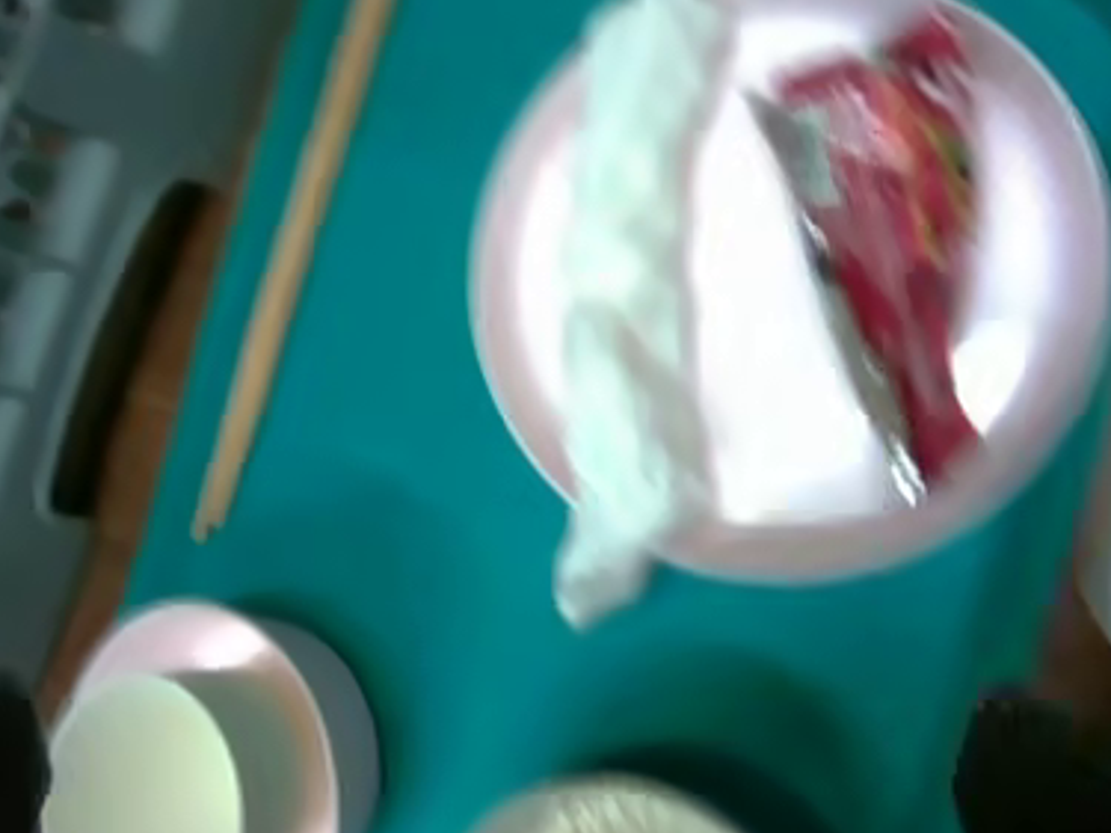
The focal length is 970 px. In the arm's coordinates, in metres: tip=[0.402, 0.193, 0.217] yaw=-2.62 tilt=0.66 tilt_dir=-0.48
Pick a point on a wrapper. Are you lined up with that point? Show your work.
Wrapper: at (890, 203)
Spot straight below the gripper: (770, 568)
Error right in the picture ≈ 0.037 m
Error up in the picture ≈ 0.104 m
Picture right, in the arm's axes = (cos(yaw), sin(yaw)) = (cos(-2.62), sin(-2.62)) = (-0.867, -0.498)
Picture up, in the arm's axes = (-sin(yaw), cos(yaw)) = (0.498, -0.867)
Move = error right · picture right + error up · picture up = 0.037 · (-0.867, -0.498) + 0.104 · (0.498, -0.867) = (0.020, -0.109) m
Target = tip + move = (0.402, 0.193) + (0.020, -0.109) = (0.422, 0.084) m
Distance to move = √(0.020² + (-0.109)²) = 0.111 m
Lined up (within 0.02 m)? 0.111 ≥ 0.02, so no
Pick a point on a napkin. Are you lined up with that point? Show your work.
Napkin: at (638, 291)
Spot straight below the gripper: (770, 568)
Error right in the picture ≈ -0.041 m
Error up in the picture ≈ 0.088 m
Picture right, in the arm's axes = (cos(yaw), sin(yaw)) = (cos(-2.62), sin(-2.62)) = (-0.867, -0.498)
Picture up, in the arm's axes = (-sin(yaw), cos(yaw)) = (0.498, -0.867)
Move = error right · picture right + error up · picture up = -0.041 · (-0.867, -0.498) + 0.088 · (0.498, -0.867) = (0.079, -0.056) m
Target = tip + move = (0.402, 0.193) + (0.079, -0.056) = (0.481, 0.137) m
Distance to move = √(0.079² + (-0.056)²) = 0.097 m
Lined up (within 0.02 m)? 0.097 ≥ 0.02, so no
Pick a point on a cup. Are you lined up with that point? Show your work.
Cup: at (164, 781)
Spot straight below the gripper: (770, 568)
Error right in the picture ≈ -0.162 m
Error up in the picture ≈ -0.061 m
Picture right, in the arm's axes = (cos(yaw), sin(yaw)) = (cos(-2.62), sin(-2.62)) = (-0.867, -0.498)
Picture up, in the arm's axes = (-sin(yaw), cos(yaw)) = (0.498, -0.867)
Move = error right · picture right + error up · picture up = -0.162 · (-0.867, -0.498) + (-0.061) · (0.498, -0.867) = (0.110, 0.134) m
Target = tip + move = (0.402, 0.193) + (0.110, 0.134) = (0.512, 0.327) m
Distance to move = √(0.110² + 0.134²) = 0.173 m
Lined up (within 0.02 m)? 0.173 ≥ 0.02, so no
